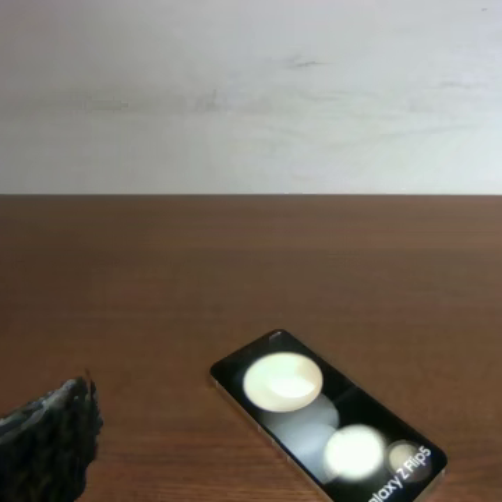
- Sideways distance, fingertips to the phone at x=359, y=451? Tell me briefly.
- Around 2.6 centimetres right.
- Along the approach direction, how far must the gripper still advance to reach the phone at x=359, y=451? Tell me briefly.
- Around 12.5 centimetres to go.
